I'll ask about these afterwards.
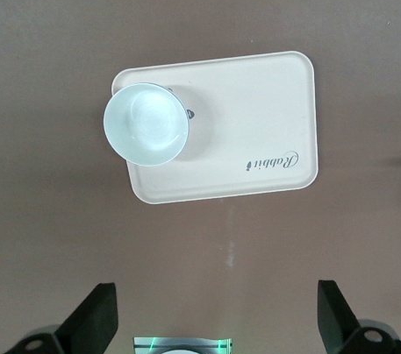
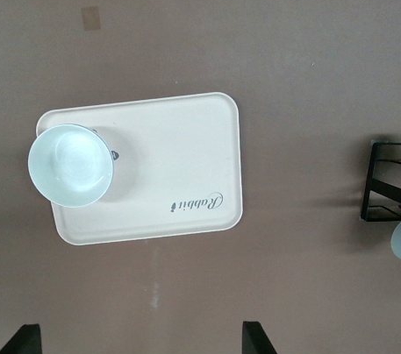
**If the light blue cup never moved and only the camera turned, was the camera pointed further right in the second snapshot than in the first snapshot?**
Yes

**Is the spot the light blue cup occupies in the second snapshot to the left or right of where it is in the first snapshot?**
Left

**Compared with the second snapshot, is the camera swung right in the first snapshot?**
No

